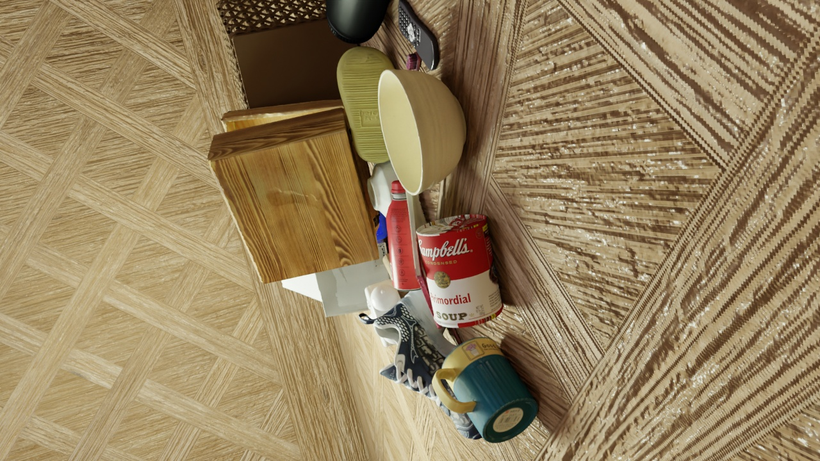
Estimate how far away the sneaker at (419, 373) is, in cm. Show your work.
Edges: (414, 290), (469, 439)
True span parallel to the image plane ≈ 25.2 cm
Span in the image = √((469 - 414)² + (439 - 290)²) = 159 px
Focal length ≈ 590 px
Distance = focal length · true span / span in the image = 590 · 25.2 / 159 = 93.5 cm
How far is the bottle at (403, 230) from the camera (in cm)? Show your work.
Edges: (391, 182), (408, 291)
True span parallel to the image plane ≈ 17.8 cm
Span in the image = √((408 - 391)² + (291 - 182)²) = 110 px
Distance = focal length · true span / span in the image = 590 · 17.8 / 110 = 95.5 cm
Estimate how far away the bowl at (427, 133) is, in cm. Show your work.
Edges: (392, 69), (417, 195)
True span parallel to the image plane ≈ 15.4 cm
Span in the image = √((417 - 392)² + (195 - 69)²) = 128 px
Distance = focal length · true span / span in the image = 590 · 15.4 / 128 = 71.0 cm
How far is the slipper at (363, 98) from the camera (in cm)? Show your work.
Edges: (368, 46), (362, 159)
True span parallel to the image plane ≈ 18.0 cm
Span in the image = √((368 - 362)² + (159 - 46)²) = 113 px
Distance = focal length · true span / span in the image = 590 · 18.0 / 113 = 94.0 cm
